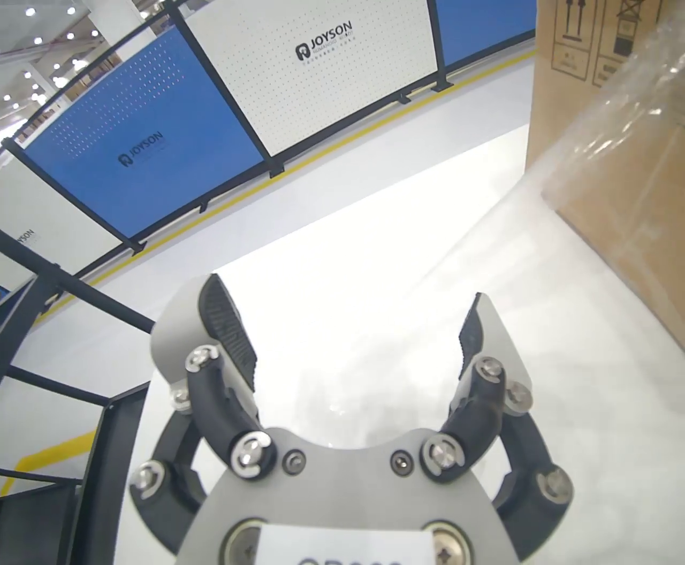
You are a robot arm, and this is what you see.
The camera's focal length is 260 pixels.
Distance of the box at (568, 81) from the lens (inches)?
5.7 in
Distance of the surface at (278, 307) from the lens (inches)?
10.6 in
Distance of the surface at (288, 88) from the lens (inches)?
67.3 in
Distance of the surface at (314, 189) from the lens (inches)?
66.4 in
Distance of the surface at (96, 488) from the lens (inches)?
20.7 in
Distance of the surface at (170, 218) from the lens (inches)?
84.1 in
